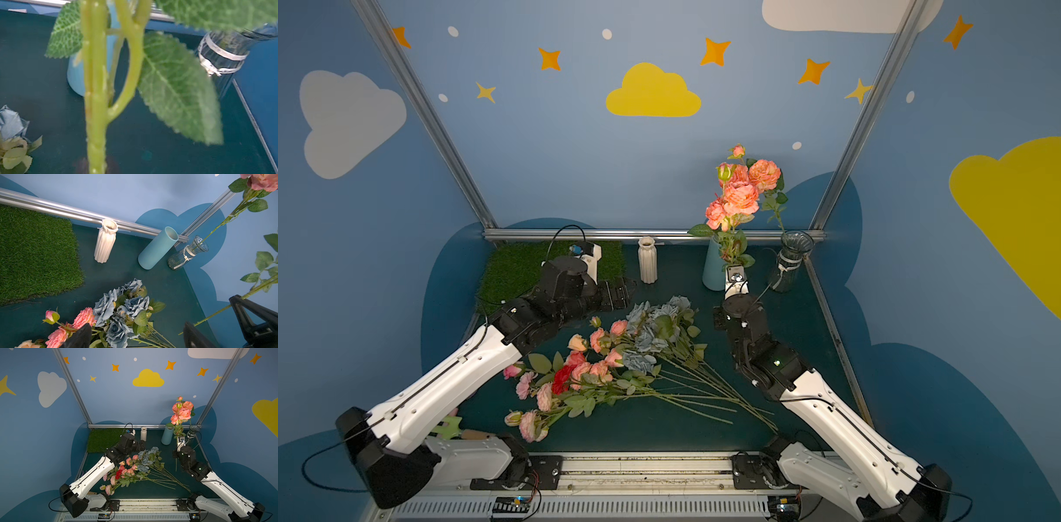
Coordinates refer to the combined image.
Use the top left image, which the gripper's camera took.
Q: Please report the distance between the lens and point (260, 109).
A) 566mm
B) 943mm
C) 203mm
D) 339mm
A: A) 566mm
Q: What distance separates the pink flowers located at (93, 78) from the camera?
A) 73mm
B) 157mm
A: A) 73mm
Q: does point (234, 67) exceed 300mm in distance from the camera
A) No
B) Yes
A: B) Yes
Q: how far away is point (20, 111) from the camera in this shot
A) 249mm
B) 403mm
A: B) 403mm
